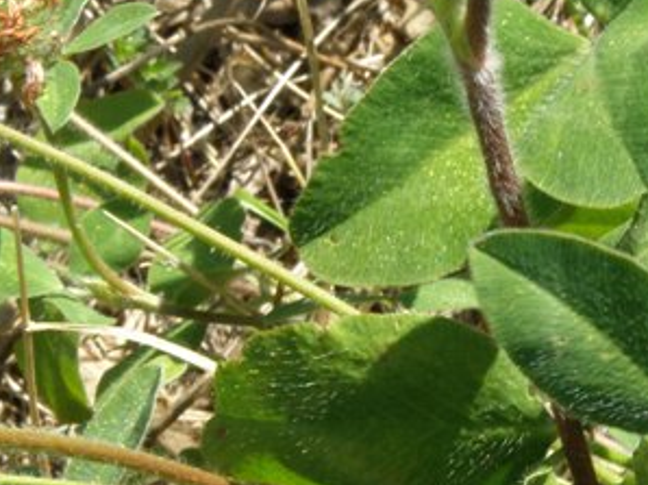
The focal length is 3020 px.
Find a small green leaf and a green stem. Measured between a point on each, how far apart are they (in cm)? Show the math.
Small green leaf: pixel (377, 416), depth ≈ 27.8 cm
Green stem: pixel (116, 188), depth ≈ 34.0 cm
Offset across the image ≈ 4.5 cm
Depth offset = 34.0 - 27.8 = 6.2 cm
Total distance = sqrt(offset across the image^2 + depth offset^2) = sqrt(4.5^2 + 6.2^2) = 7.7 cm
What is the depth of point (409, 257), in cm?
28.4
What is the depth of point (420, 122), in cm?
28.4
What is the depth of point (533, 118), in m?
0.28
